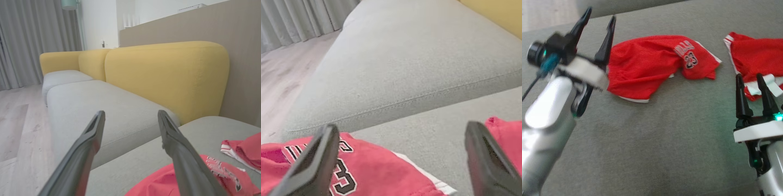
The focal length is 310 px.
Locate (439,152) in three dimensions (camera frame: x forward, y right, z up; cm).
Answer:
(30.9, 4.8, -5.5)

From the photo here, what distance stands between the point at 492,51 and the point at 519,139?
408 mm

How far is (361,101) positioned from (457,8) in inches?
24.80

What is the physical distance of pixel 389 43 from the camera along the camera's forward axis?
80.5 cm

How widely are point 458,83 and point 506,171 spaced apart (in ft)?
1.593

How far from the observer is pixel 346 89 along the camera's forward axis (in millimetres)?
638

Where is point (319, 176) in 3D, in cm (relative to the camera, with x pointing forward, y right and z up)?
(8.7, -2.0, -2.2)

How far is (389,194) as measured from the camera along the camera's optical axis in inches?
9.20

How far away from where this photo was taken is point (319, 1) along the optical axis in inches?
141.96

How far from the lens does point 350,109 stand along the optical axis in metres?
0.588

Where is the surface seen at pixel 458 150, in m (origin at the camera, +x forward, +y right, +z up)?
(0.305, 0.066, -0.052)

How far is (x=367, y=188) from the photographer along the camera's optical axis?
0.757 feet

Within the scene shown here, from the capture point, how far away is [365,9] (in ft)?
6.052

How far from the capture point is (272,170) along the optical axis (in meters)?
0.243

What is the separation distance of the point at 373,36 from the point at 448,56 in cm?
37.8

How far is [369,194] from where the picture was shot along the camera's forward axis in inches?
8.99

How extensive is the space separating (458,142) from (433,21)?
665 mm
